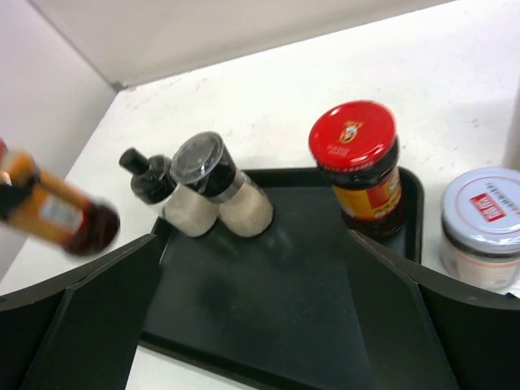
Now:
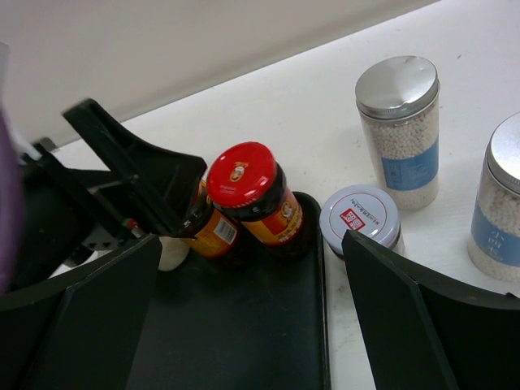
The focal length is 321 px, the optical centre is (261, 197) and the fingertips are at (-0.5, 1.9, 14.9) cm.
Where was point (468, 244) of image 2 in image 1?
out of view
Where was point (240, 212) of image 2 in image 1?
[340, 177]
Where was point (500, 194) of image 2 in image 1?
out of view
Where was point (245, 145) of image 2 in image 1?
[363, 104]
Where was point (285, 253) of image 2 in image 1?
[373, 231]
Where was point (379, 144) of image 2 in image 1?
out of view
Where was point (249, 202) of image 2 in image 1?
[355, 169]
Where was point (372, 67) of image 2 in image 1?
out of view
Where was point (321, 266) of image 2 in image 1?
[417, 252]
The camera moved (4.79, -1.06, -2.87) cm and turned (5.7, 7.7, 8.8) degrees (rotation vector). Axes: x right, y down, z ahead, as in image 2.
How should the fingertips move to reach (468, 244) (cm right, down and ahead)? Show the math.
In image 1: out of view, so can't triangulate
Estimated depth ≈ 28.6 cm
Right of the camera ≈ 18.7 cm
Down from the camera ≈ 4.2 cm
From the fingertips = (right, down, depth) − fingertips = (18.7, 4.2, 28.6) − (-0.5, 1.9, 14.9) = (19.2, 2.3, 13.7) cm
Between the fingers? no
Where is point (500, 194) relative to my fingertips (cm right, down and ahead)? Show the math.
In image 1: out of view, so can't triangulate
Estimated depth ≈ 18.5 cm
Right of the camera ≈ 14.0 cm
Down from the camera ≈ -0.2 cm
From the fingertips = (right, down, depth) − fingertips = (14.0, -0.2, 18.5) − (-0.5, 1.9, 14.9) = (14.5, -2.1, 3.6) cm
Between the fingers? no
